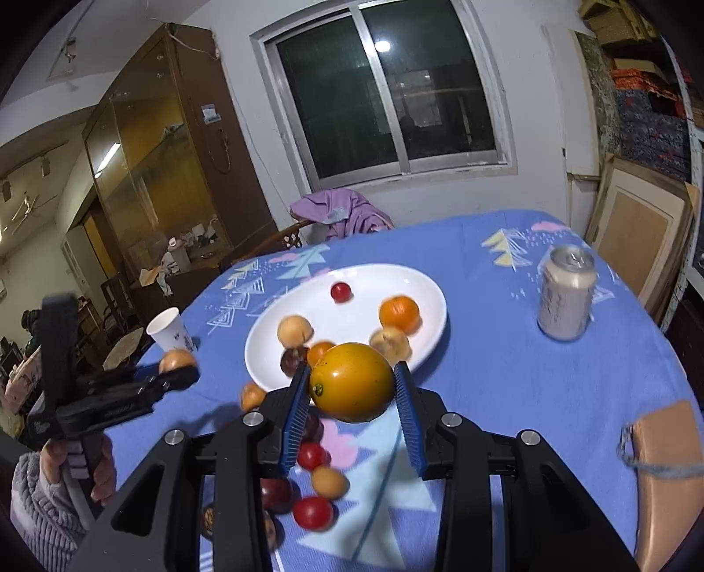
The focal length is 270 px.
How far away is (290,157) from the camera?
1326mm

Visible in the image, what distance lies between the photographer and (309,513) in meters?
0.15

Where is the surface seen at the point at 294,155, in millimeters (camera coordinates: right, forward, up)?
(-337, 1351, 812)

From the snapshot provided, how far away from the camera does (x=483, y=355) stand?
10.38 inches

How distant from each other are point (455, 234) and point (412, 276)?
0.20 metres

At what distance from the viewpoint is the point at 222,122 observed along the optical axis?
1.07m

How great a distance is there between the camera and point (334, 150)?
4.533 ft

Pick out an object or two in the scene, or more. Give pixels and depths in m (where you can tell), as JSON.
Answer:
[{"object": "white oval plate", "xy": [369, 281], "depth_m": 0.416}, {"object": "tan pouch", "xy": [664, 458]}, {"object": "drink can", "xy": [566, 292], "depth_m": 0.205}, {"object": "yellow-orange fruit", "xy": [352, 382], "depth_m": 0.105}]

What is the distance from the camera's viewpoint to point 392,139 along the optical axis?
4.119 ft

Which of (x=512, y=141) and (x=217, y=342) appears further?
(x=512, y=141)

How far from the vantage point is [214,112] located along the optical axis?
100.3 centimetres

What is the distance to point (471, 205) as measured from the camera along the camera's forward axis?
4.022ft

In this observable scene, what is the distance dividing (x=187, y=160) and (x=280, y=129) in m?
0.53

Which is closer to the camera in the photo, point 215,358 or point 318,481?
point 318,481

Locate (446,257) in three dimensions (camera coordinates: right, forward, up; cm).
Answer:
(16.1, 44.9, 7.5)

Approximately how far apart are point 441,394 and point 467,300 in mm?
153

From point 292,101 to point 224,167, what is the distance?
0.56m

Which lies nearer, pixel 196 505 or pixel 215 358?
pixel 196 505
